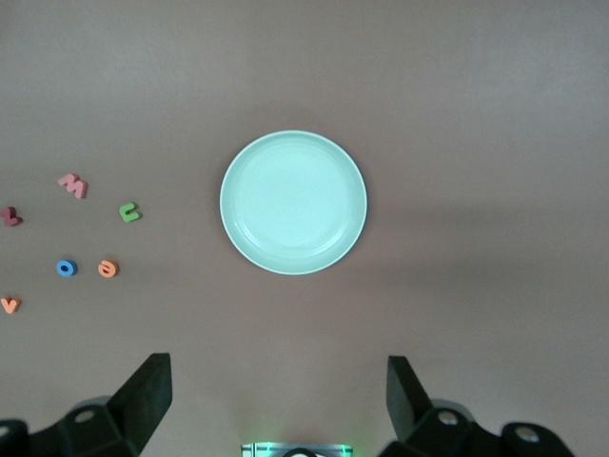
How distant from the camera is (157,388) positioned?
0.136 m

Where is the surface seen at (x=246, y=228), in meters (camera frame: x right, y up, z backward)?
(-0.085, 0.001, -0.527)

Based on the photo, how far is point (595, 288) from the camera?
0.560 meters

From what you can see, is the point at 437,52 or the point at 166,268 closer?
the point at 437,52

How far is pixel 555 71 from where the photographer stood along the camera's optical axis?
0.475 meters

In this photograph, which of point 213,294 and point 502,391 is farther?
point 502,391

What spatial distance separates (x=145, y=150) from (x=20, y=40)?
198 mm

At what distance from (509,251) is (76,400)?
0.742 metres

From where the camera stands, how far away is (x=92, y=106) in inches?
19.18

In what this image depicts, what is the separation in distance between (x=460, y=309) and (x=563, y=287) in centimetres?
16.1

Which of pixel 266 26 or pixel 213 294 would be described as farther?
pixel 213 294

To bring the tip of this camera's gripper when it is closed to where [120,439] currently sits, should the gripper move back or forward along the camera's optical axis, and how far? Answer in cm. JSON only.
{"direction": "back", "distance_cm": 6.5}

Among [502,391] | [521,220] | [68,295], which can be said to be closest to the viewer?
[521,220]

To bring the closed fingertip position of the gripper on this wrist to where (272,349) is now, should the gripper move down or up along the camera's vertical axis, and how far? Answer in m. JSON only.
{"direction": "down", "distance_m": 0.133}

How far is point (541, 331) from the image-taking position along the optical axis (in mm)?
581

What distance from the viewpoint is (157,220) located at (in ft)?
1.744

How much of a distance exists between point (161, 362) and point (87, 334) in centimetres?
54.5

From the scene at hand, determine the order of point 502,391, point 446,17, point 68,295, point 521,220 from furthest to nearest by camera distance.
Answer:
point 502,391
point 68,295
point 521,220
point 446,17

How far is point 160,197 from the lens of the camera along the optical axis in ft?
1.712

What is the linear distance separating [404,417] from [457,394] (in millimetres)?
579

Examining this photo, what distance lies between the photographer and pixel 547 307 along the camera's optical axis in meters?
0.569

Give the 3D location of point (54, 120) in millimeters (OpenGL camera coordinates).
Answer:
(-340, 148, -492)

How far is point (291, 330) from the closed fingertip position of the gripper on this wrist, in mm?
429

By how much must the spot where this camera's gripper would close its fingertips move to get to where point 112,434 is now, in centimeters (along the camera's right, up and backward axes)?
(-4.3, 0.3, 6.3)

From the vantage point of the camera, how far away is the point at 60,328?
58.1 centimetres

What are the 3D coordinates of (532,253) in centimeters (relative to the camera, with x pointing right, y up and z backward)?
(33.6, -3.5, -54.5)

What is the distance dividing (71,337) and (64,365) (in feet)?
0.184
